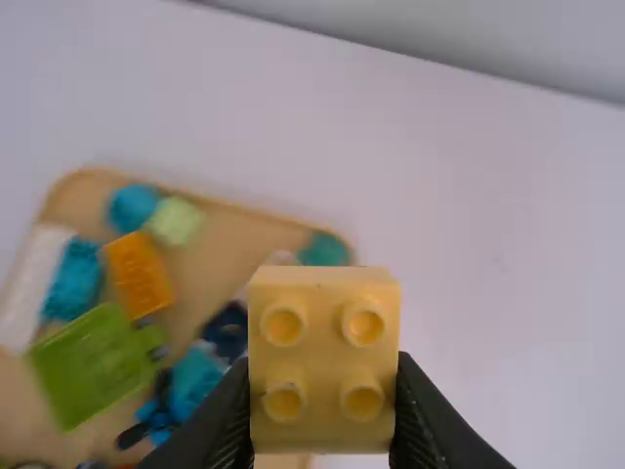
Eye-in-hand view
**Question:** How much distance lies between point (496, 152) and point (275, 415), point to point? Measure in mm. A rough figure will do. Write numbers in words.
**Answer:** Three hundred thirty-nine millimetres.

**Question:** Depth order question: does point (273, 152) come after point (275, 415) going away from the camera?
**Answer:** Yes.

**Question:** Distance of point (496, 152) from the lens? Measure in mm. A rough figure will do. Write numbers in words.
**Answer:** Three hundred forty-eight millimetres.

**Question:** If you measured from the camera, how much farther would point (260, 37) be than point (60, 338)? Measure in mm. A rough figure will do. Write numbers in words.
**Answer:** One hundred three millimetres.

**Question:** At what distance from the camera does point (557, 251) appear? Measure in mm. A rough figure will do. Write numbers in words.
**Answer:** Three hundred twenty-seven millimetres.

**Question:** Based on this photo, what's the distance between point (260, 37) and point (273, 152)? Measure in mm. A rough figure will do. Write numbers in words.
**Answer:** One hundred twenty-six millimetres.

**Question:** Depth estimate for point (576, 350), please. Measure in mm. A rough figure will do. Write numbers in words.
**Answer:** Three hundred seven millimetres.

